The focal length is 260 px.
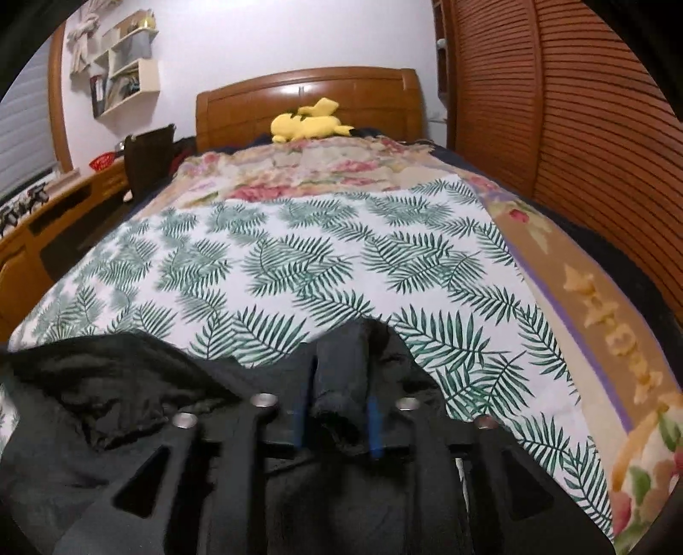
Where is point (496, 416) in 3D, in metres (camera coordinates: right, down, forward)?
(0.149, 0.123, 0.184)

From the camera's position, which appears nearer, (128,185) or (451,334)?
(451,334)

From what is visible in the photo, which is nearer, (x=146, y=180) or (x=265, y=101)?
(x=146, y=180)

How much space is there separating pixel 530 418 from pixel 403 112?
5.472 feet

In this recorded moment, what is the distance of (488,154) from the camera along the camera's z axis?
85.2cm

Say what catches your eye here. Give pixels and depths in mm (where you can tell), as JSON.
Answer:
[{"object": "leaf sheet", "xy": [299, 265], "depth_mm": 414}, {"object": "black jacket", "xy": [86, 384]}]

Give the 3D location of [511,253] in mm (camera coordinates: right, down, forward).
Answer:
(289, -49, 355)

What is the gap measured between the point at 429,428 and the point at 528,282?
35.4cm

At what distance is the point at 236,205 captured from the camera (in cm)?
66.8

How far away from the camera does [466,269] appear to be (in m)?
0.353

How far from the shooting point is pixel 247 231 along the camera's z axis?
53.3 cm

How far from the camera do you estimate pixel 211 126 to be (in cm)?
135.9

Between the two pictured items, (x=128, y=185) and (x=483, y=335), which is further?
(x=128, y=185)

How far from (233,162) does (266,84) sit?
2.114 ft

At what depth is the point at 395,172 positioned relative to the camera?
2.606ft

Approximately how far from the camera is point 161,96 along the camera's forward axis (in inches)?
48.83

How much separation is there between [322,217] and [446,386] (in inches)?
16.69

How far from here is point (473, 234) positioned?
1.369 ft
